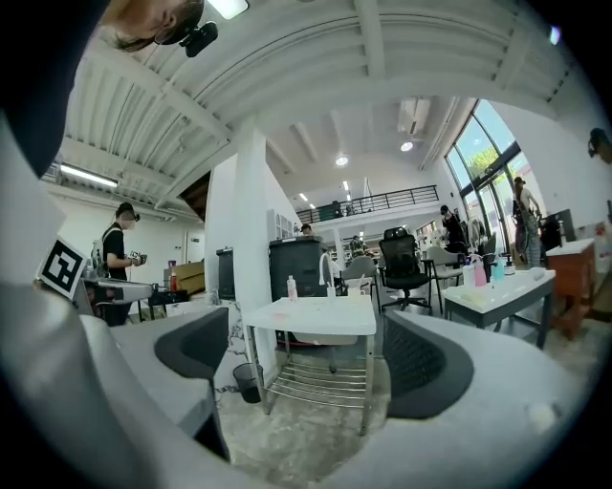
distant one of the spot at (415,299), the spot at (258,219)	The spot at (415,299)
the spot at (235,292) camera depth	1.1 meters
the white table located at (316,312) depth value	0.7 meters
